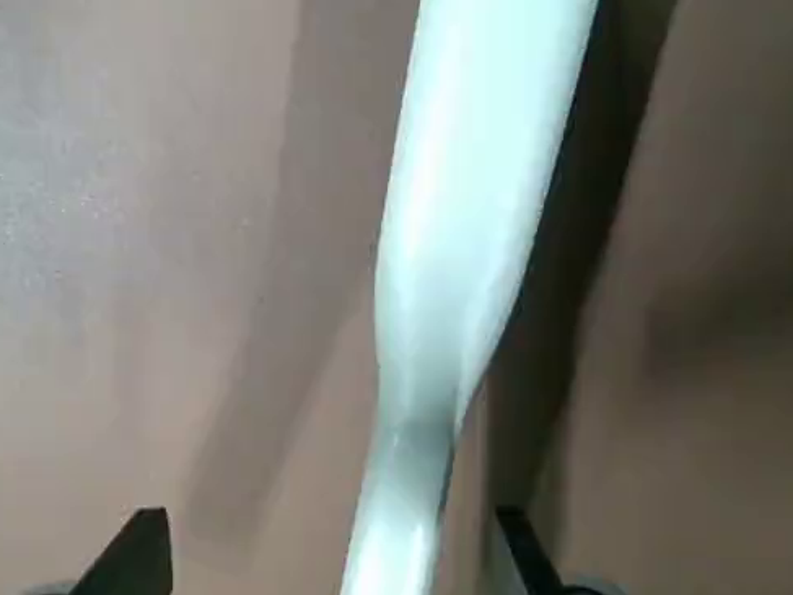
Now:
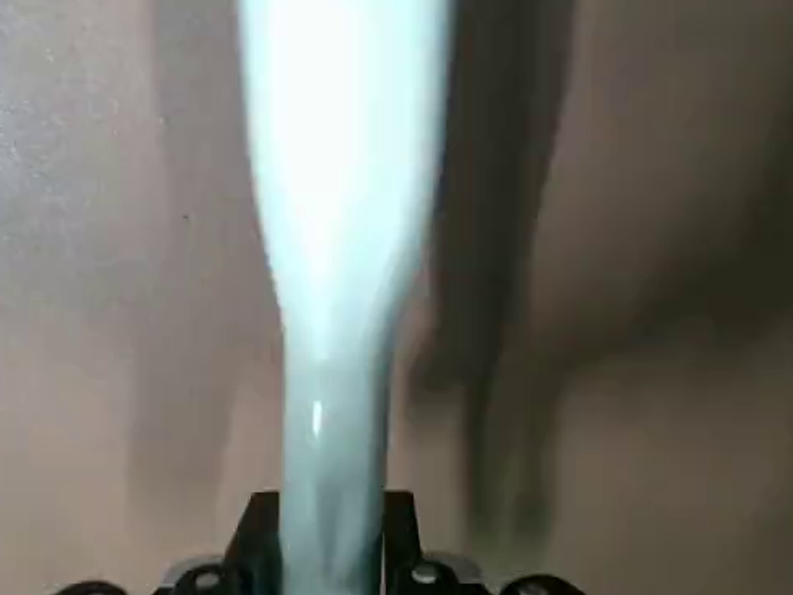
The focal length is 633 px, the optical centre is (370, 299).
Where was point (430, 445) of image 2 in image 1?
[468, 499]
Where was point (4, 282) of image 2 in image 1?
[110, 353]
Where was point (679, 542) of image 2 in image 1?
[699, 594]
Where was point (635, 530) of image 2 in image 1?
[657, 581]
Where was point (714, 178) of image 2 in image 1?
[708, 267]
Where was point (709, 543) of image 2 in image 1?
out of view
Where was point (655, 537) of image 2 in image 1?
[676, 588]
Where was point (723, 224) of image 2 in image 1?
[719, 305]
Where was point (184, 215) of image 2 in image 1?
[262, 299]
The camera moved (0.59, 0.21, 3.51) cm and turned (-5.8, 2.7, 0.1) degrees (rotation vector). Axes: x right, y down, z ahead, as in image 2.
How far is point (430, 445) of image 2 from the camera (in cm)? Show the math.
Match in image 1: (468, 499)
Lens distortion: small
With the camera's turn undone = (468, 499) rotated by (5.8, -2.7, -0.1) degrees = (436, 429)
Disparity in y = 429 - 445 = -16 px
Pixels from centre = 429 - 299 = 130 px
Depth = (focal length * move down - pixels from centre * move ahead) / disparity = (633 * 0.21 - 130 * 3.51) / (-16) = (132.93 - 456.3) / (-16) = -323.37 / (-16) = 20.2 cm
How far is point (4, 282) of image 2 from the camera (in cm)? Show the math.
Match in image 1: (110, 353)
Lens distortion: small
With the camera's turn undone = (110, 353) rotated by (5.8, -2.7, -0.1) degrees = (75, 290)
Disparity in x = 75 - 4 = 71 px
Pixels from centre = 75 - 370 = -295 px
Depth = (focal length * move right - pixels from centre * move ahead) / disparity = (633 * 0.59 - (-295) * 3.51) / 71 = (373.47 - (-1035.45)) / 71 = 1408.92 / 71 = 19.8 cm
